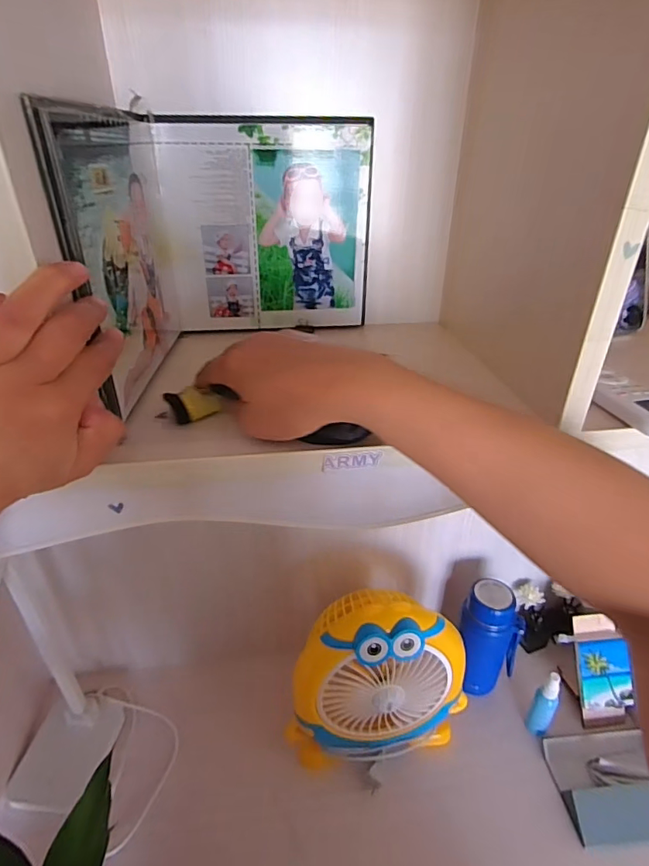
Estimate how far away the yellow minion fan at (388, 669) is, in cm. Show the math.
Edges: (292, 680), (464, 680)
True size across the view ≈ 24.2 cm
Apparent size = 464 - 292 = 172 px
Focal length ≈ 480 px
Distance from the camera = focal length * true size / apparent size = 480 * 24.2 / 172 = 67.5 cm
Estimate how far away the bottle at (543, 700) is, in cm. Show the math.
Edges: (556, 672), (533, 735)
True size across the view ≈ 9.9 cm
Apparent size = sqrt((556 - 533)^2 + (735 - 672)^2) = 67 px
Distance from the camera = focal length * true size / apparent size = 480 * 9.9 / 67 = 70.9 cm
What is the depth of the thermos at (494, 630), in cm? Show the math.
Edges: (482, 579), (491, 692)
True size across the view ≈ 17.6 cm
Apparent size = sqrt((491 - 482)^2 + (692 - 579)^2) = 113 px
Distance from the camera = focal length * true size / apparent size = 480 * 17.6 / 113 = 74.8 cm
